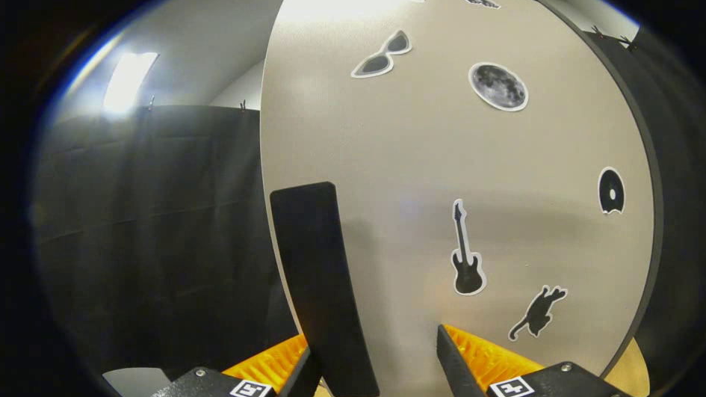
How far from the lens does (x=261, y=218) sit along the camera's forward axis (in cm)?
104.6

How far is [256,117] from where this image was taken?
47.39 inches

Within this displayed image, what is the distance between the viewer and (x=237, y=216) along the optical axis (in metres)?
0.97

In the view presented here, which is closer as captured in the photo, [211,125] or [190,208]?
[190,208]

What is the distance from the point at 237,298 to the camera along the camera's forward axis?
2.744ft

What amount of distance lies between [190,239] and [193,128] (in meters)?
0.54

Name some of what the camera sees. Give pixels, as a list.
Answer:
- sticker-covered shoe cabinet door (458, 174)

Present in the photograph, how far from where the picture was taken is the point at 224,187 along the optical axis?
3.178ft

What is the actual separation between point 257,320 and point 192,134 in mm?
947

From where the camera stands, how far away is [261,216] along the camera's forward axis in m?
1.05

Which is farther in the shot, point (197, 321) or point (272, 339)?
point (272, 339)

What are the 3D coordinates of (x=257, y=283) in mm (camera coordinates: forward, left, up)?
(913, 411, -390)

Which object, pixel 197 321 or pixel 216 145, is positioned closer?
pixel 197 321

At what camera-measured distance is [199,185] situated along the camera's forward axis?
34.24 inches

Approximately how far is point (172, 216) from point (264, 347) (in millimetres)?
710

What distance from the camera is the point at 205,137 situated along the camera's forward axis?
3.049ft

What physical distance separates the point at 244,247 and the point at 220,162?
1.447 feet

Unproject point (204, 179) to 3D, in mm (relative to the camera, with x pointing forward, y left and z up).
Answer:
(897, 627, 110)
